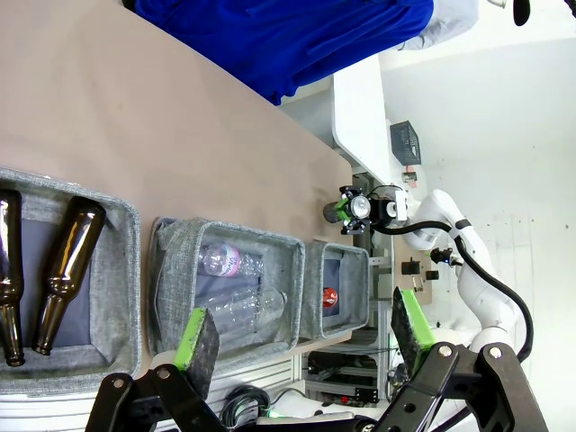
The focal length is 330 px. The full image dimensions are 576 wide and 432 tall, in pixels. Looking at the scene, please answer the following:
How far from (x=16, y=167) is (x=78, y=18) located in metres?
0.254

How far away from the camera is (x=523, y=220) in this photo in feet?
8.633

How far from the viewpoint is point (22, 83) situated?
11.61 inches

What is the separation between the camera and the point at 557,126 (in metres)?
2.082

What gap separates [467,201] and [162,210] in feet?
10.675

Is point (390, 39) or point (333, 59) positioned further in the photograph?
point (333, 59)

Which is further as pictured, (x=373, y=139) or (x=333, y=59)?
(x=373, y=139)

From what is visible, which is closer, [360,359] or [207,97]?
[207,97]

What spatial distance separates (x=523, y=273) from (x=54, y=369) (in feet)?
11.316

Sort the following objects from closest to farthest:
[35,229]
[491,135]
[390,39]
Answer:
[35,229], [390,39], [491,135]

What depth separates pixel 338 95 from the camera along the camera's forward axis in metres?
1.156

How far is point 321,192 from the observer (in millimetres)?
925

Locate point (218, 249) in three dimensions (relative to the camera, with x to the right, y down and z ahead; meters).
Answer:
(-0.113, 0.046, 0.512)

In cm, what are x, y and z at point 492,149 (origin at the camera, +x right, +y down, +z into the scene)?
(199.5, -69.5, 270.9)

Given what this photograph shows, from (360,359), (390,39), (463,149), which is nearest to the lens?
(390,39)

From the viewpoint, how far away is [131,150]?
17.66 inches

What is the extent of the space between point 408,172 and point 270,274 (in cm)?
173.7

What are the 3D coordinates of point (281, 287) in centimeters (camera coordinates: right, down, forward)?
(-1.5, 13.5, 65.2)

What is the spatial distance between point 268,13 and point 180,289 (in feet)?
1.984

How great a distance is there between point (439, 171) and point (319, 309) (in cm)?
303.4

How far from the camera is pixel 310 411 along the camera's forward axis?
30.84 inches

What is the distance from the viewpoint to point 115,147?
0.425m

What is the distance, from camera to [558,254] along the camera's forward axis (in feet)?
7.739
